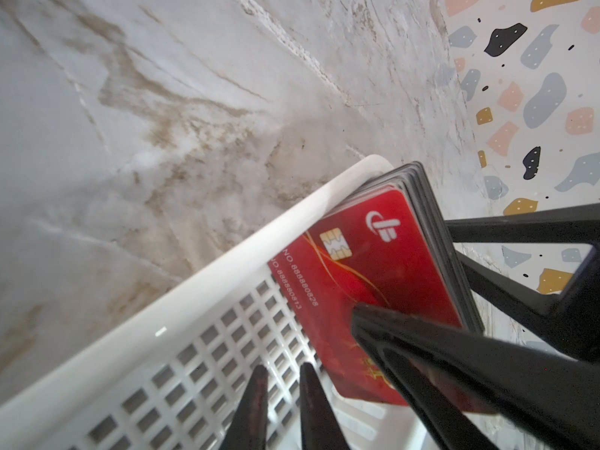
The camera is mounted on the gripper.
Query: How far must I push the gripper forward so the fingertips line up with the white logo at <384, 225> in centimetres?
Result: About 0.8 cm
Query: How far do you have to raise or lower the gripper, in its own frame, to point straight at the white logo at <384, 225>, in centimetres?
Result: 5.5 cm up
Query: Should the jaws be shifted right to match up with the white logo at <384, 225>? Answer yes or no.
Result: Yes
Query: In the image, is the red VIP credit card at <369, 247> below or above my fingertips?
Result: Above
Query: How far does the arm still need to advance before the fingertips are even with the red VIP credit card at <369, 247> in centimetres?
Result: About 0.9 cm
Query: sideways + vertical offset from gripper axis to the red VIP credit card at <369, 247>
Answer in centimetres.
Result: 2.8 cm to the right; 4.7 cm up
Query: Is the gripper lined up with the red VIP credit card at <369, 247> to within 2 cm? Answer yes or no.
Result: No
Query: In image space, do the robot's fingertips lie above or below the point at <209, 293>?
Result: Below
